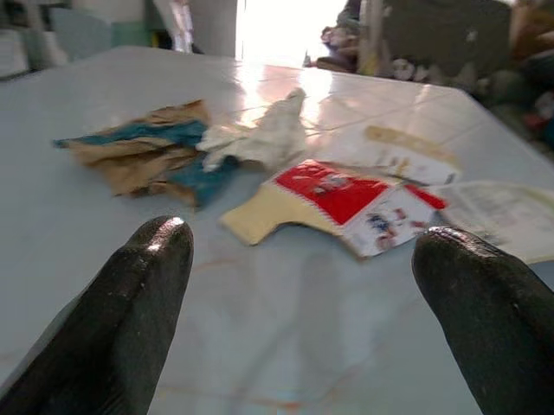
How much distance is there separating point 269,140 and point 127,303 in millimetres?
266

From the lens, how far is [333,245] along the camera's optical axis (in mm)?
249

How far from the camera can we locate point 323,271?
228mm

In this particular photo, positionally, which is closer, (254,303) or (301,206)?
(254,303)

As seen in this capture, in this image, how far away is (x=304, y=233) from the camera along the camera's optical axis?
0.259m

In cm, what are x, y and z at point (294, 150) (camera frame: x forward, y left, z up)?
(34.4, -1.6, 5.3)

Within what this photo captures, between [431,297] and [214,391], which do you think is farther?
[214,391]

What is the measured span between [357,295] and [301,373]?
0.063m

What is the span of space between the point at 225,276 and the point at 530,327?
17.3 centimetres

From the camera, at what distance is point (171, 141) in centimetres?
31.6

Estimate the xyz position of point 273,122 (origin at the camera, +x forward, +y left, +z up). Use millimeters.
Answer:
(337, 5, 80)

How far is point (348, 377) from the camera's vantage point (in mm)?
169

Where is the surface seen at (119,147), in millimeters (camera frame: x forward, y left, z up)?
(290, 132, 48)

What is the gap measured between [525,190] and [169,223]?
1.192 feet

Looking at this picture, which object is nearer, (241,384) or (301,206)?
(241,384)

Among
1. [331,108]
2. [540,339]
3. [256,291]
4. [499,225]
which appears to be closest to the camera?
[540,339]

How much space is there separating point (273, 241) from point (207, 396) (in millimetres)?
114

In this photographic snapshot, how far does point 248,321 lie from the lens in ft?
0.624

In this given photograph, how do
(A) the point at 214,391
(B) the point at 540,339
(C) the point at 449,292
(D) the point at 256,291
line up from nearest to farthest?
(B) the point at 540,339, (C) the point at 449,292, (A) the point at 214,391, (D) the point at 256,291

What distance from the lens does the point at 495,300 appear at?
0.070m

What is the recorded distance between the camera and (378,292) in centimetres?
21.6

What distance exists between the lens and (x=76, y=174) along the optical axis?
11.51 inches
